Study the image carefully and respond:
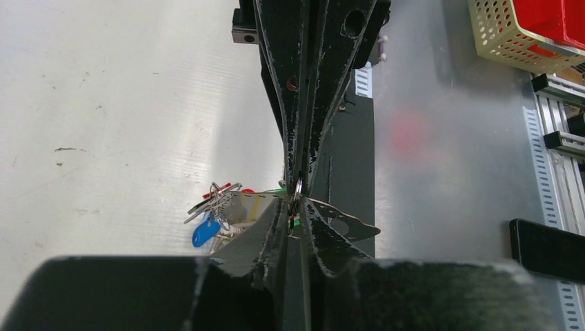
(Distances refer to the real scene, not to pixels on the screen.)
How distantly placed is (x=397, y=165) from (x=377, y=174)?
39mm

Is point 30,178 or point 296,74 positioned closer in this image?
point 296,74

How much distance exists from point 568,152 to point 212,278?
0.738m

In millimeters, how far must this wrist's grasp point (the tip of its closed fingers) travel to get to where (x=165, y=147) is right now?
243

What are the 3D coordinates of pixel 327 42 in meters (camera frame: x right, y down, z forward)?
(0.012, -0.047, 0.112)

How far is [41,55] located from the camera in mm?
322

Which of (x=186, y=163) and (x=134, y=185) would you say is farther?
(x=186, y=163)

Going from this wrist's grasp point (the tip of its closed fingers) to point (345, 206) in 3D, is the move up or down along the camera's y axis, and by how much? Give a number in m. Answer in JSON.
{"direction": "down", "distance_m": 0.031}

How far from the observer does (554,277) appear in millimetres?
461

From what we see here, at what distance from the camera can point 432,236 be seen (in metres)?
0.420

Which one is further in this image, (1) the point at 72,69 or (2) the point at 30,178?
(1) the point at 72,69

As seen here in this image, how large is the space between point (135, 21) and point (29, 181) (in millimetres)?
217

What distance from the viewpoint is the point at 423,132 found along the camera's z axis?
0.467 meters

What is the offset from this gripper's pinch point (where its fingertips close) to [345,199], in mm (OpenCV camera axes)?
(66, 23, 244)

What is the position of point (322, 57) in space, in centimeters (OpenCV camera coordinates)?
(1.0, -4.2, 11.5)

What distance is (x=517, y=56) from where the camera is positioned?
1.776ft

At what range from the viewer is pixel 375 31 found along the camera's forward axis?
122 mm

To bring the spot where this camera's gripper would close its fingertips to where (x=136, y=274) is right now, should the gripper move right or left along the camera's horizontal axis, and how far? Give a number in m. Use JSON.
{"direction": "left", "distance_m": 0.016}

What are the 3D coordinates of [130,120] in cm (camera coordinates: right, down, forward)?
(-18.7, -5.4, 33.4)

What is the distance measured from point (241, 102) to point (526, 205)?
0.490 metres

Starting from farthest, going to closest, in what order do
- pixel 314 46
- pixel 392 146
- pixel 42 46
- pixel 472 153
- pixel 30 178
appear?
1. pixel 472 153
2. pixel 392 146
3. pixel 42 46
4. pixel 30 178
5. pixel 314 46

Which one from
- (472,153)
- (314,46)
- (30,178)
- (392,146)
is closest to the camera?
(314,46)

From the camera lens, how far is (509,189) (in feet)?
1.615

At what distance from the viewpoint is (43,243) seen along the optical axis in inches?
11.06

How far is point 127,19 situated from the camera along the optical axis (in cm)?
36.3

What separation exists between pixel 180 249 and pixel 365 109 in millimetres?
310
